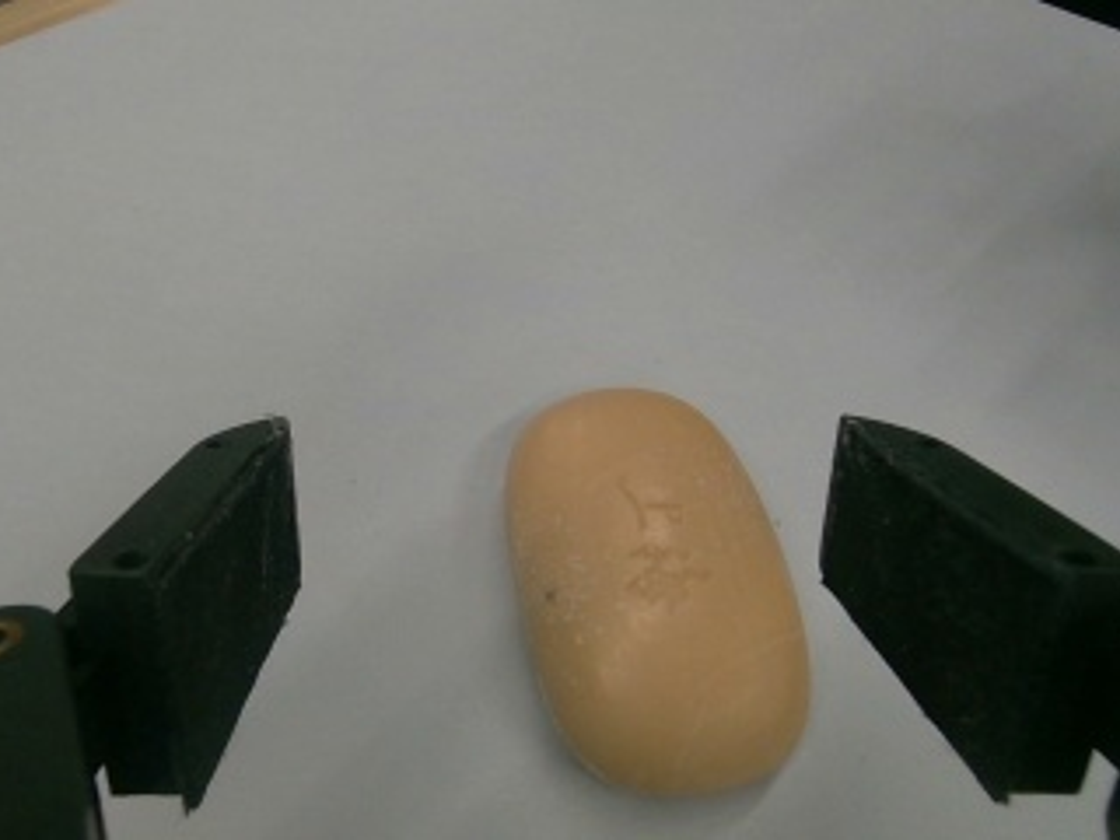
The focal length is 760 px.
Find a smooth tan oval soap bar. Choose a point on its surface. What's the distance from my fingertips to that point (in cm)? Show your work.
Where the fingertips would meet: at (548, 470), depth ≈ 11.4 cm
Smooth tan oval soap bar: at (649, 568), depth ≈ 15.3 cm
Forward = object depth − fingertip depth = 15.3 − 11.4 = 3.9 cm
Right of the fingertips ≈ 2.4 cm
Down from the fingertips ≈ 2.2 cm
Distance = √(forward² + right² + down²) = √(3.9² + 2.4² + 2.2²) = 5.1 cm
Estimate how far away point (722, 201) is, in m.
0.253
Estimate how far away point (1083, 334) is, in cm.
22.2
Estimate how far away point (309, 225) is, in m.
0.246
